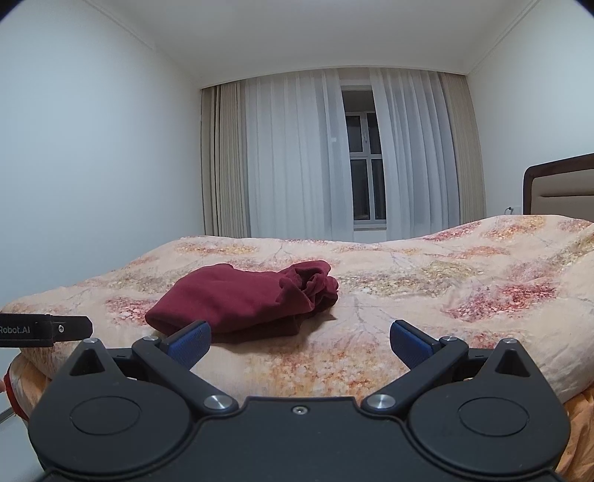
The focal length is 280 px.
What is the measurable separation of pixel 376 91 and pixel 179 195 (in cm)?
238.4

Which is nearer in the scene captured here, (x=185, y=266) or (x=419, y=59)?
(x=185, y=266)

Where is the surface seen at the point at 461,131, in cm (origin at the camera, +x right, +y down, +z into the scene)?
(178.8, -138.6, 250.0)

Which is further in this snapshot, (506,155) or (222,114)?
(222,114)

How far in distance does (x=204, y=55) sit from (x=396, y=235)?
2.803 m

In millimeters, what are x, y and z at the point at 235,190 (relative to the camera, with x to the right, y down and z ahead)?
(-722, -716, 2940)

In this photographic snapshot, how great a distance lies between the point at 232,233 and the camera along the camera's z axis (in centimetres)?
299.7

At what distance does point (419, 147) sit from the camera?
104.47 inches

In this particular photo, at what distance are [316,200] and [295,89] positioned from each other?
1.313m

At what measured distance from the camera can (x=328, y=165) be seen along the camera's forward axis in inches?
111.41

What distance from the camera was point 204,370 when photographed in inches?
9.50

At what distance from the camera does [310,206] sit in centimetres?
290.2

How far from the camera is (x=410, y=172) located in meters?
2.709

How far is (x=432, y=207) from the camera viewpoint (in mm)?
2722

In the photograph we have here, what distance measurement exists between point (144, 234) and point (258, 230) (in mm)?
1309

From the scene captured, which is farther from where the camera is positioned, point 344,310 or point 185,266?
point 185,266

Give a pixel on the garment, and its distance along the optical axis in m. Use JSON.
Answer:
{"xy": [244, 296], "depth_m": 0.311}

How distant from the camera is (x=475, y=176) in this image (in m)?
2.542
